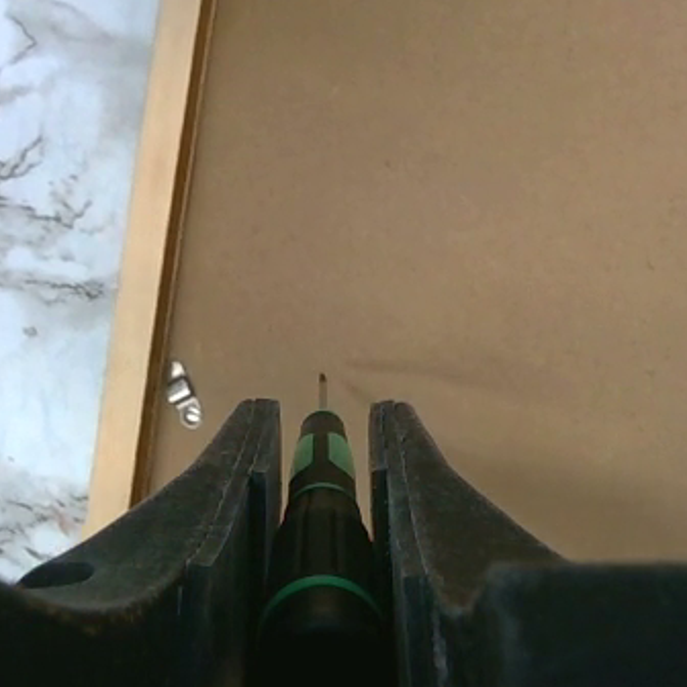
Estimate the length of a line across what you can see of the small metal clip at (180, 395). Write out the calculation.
Physical span ≈ 2.0 cm
Endpoints: (170, 371), (195, 427)
Apparent span = √((195 − 170)² + (427 − 371)²) = 61 px
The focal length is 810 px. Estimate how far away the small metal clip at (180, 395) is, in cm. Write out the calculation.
Distance from the camera = focal length × physical span / apparent span = 810 × 2.0 / 61 = 26.6 cm
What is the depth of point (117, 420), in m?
0.254
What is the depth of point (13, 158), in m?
0.290
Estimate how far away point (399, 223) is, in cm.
24.3
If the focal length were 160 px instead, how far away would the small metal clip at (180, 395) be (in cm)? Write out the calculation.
Distance from the camera = focal length × physical span / apparent span = 160 × 2.0 / 61 = 5.2 cm
